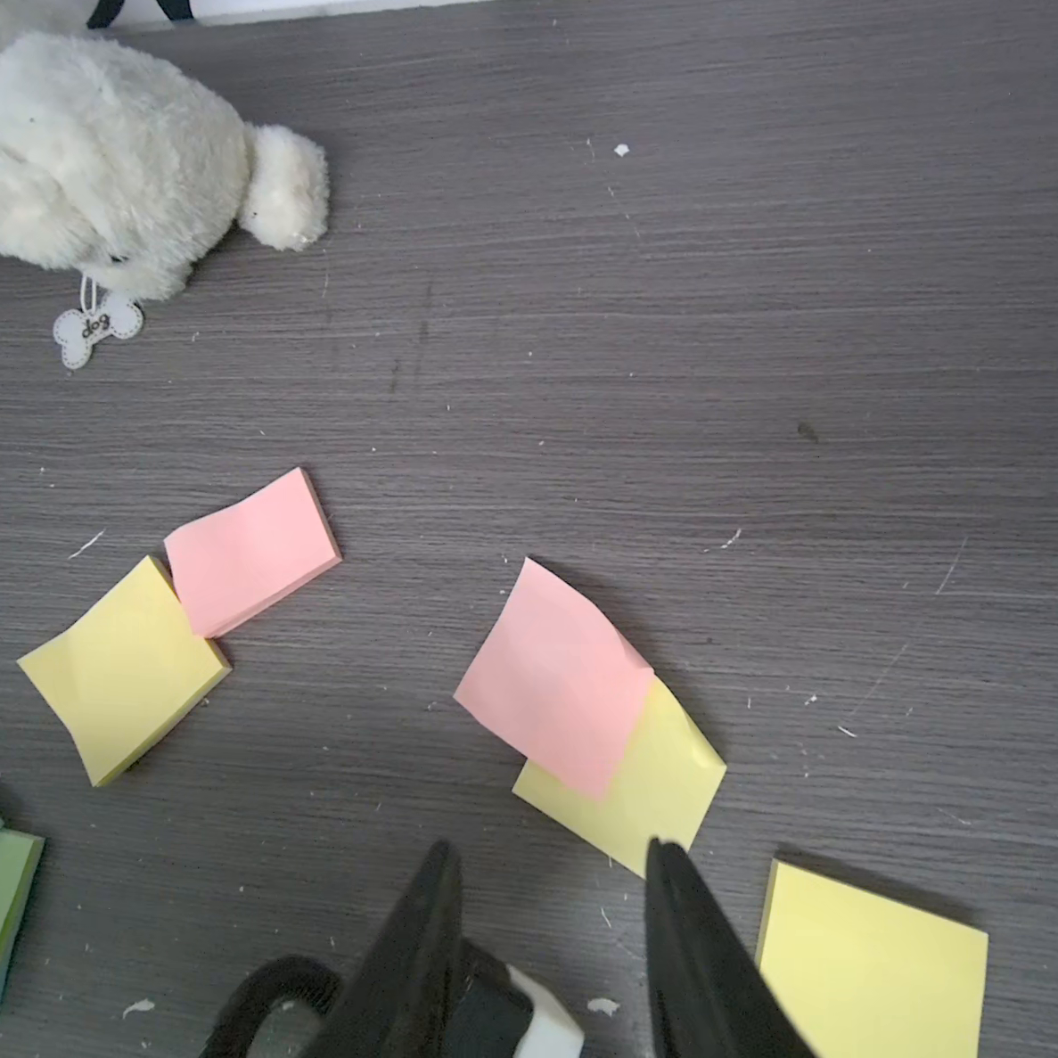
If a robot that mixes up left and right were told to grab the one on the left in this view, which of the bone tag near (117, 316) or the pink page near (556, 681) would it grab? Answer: The pink page
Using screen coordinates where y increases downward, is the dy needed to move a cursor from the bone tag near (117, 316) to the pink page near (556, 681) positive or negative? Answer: Positive
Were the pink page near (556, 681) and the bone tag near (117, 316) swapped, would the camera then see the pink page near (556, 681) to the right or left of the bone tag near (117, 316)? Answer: Left
